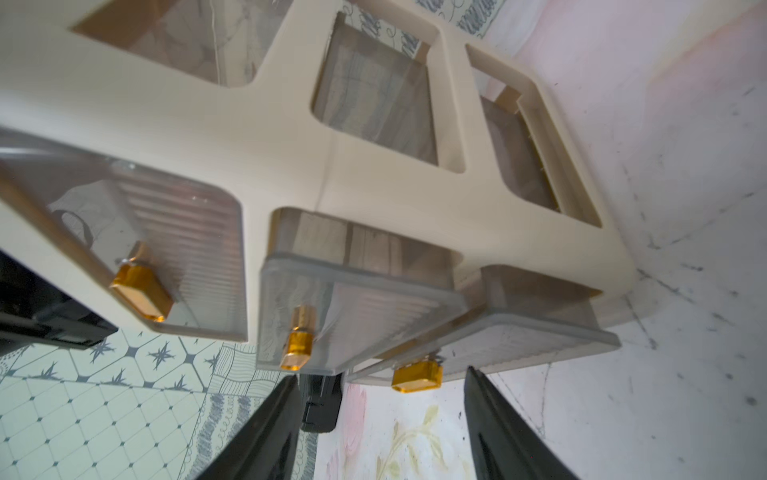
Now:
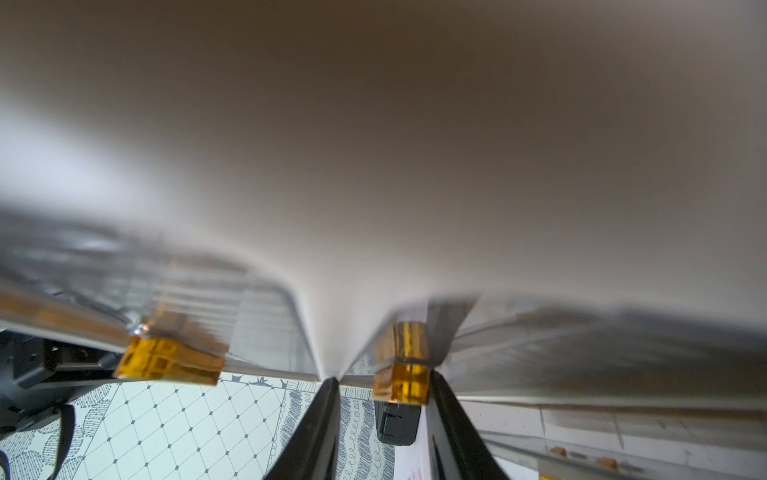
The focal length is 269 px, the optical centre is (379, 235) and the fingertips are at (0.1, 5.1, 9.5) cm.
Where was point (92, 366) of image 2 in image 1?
[24, 321]
